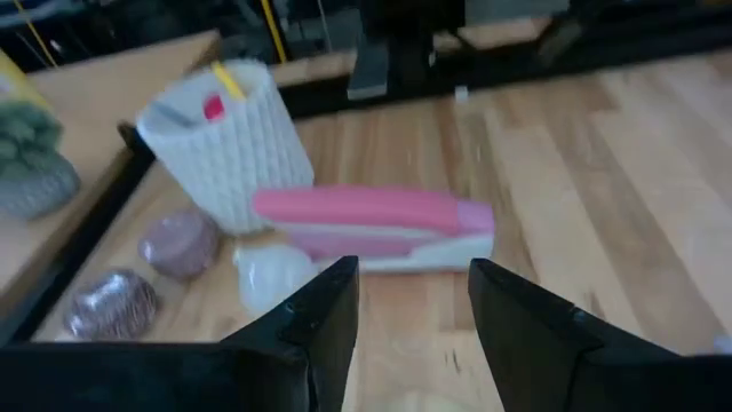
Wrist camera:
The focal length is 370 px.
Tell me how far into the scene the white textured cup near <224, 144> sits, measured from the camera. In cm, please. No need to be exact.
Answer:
30 centimeters.
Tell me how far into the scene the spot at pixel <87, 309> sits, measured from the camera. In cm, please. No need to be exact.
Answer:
29 centimeters.
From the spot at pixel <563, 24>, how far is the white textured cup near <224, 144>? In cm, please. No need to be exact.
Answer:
37 centimeters.
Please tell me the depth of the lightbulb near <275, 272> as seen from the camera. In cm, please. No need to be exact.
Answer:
27 centimeters.
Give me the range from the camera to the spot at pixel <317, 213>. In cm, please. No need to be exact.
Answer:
26 centimeters.
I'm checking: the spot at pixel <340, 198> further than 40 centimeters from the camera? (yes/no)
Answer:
No.
